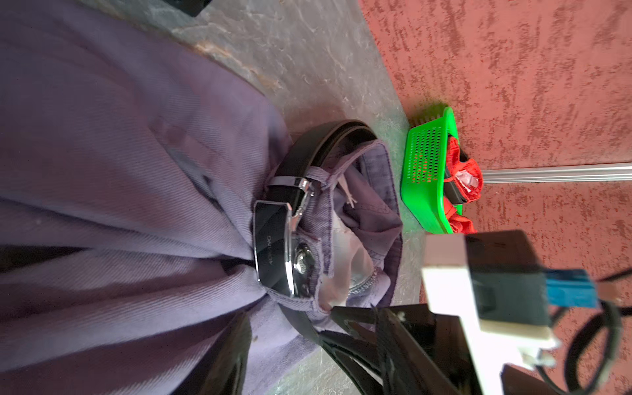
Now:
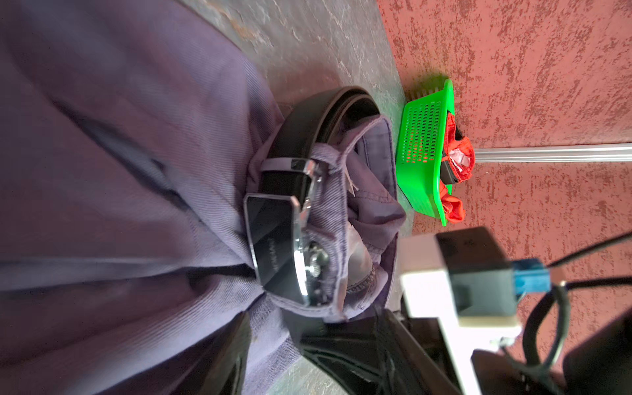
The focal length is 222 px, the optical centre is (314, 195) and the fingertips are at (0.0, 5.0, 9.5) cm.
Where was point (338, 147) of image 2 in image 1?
[329, 169]
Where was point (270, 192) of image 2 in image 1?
[272, 200]
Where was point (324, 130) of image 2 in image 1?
[320, 155]
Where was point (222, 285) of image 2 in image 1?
[245, 273]
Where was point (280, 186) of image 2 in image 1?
[280, 196]
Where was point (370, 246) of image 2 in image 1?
[371, 252]
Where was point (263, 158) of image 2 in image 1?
[272, 176]
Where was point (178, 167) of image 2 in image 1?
[219, 181]
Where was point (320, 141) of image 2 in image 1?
[315, 164]
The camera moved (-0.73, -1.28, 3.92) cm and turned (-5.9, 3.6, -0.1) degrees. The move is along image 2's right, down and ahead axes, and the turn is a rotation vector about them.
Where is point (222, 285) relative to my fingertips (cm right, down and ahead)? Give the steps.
Same point in image 1: (245, 273)
Lens distortion: small
Corrected for the turn = (245, 273) rotated by (5.9, -3.6, 0.1) degrees = (232, 249)
Parallax in y = 249 - 285 = -36 px
Pixels from centre = 249 - 195 = 54 px
Depth = (focal length * move down - pixels from centre * move ahead) / parallax = (222 * (-1.28) - 54 * 3.92) / (-36) = (-284.16 - 211.68) / (-36) = -495.84 / (-36) = 13.8 cm
Right of the camera ~ -5.7 cm
Down from the camera ~ 5.2 cm
Offset = (right, down, depth) - fingertips = (-5.7, 5.2, 13.8) - (0.0, 5.0, 9.5) = (-5.7, 0.2, 4.3) cm
Between the fingers? no
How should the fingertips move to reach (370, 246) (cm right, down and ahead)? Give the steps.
Same point in image 1: (371, 252)
Lens distortion: small, but non-square pixels can throw off triangulation
Depth ~ 23.9 cm
Right of the camera ~ 6.1 cm
Down from the camera ~ 5.1 cm
Offset = (right, down, depth) - fingertips = (6.1, 5.1, 23.9) - (0.0, 5.0, 9.5) = (6.1, 0.1, 14.4) cm
Between the fingers? no
